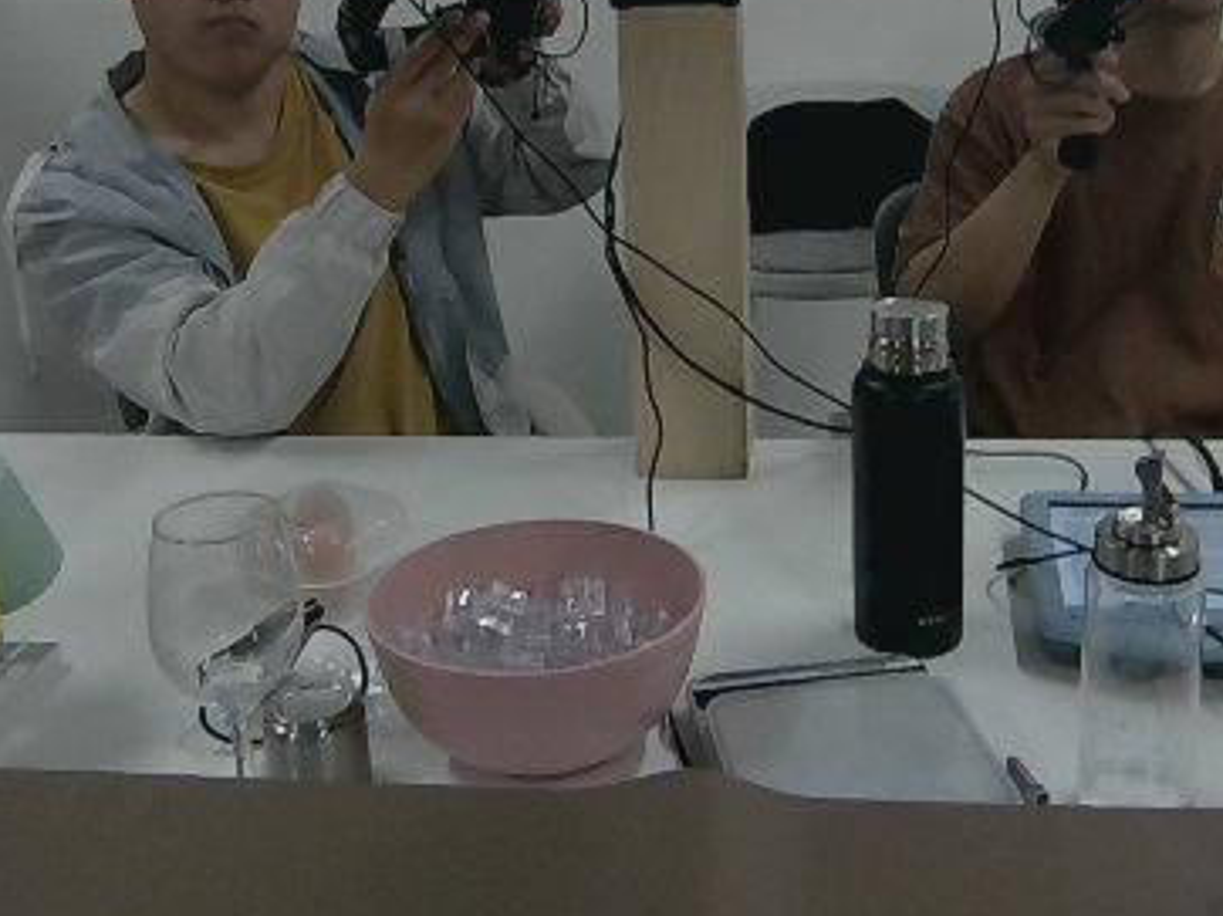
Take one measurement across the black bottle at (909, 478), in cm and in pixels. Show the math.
Actual size ~ 6.7 cm
Edge pixels: (853, 478), (961, 478)
Size in the image = 961 - 853 = 108 px
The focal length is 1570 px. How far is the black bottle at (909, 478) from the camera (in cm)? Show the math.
Distance = focal length * actual size / size in the image = 1570 * 6.7 / 108 = 97.4 cm
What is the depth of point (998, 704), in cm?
94.2
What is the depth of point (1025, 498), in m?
1.145
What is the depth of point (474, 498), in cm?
124.7
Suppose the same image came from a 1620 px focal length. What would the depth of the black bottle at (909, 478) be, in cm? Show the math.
Distance = focal length * actual size / size in the image = 1620 * 6.7 / 108 = 100.5 cm
